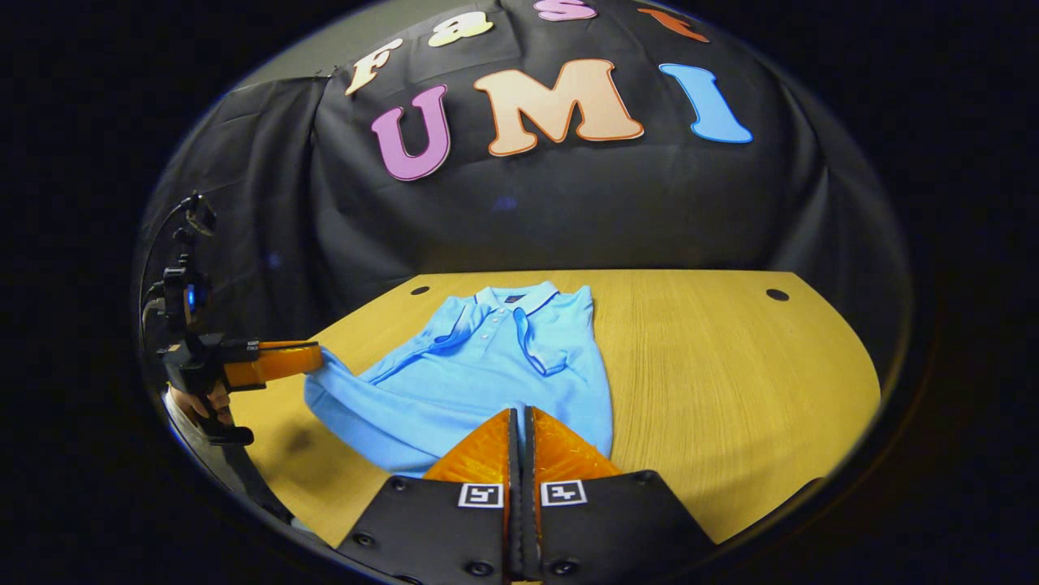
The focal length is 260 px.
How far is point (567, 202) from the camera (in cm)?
55.1
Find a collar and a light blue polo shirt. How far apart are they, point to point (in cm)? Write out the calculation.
Collar: at (536, 293), depth ≈ 50.6 cm
Light blue polo shirt: at (503, 352), depth ≈ 35.4 cm
Gap across the image ≈ 11.1 cm
Depth gap = 50.6 - 35.4 = 15.2 cm
Distance = sqrt(gap across the image^2 + depth gap^2) = sqrt(11.1^2 + 15.2^2) = 18.8 cm
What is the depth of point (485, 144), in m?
0.517
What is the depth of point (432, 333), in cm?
42.5
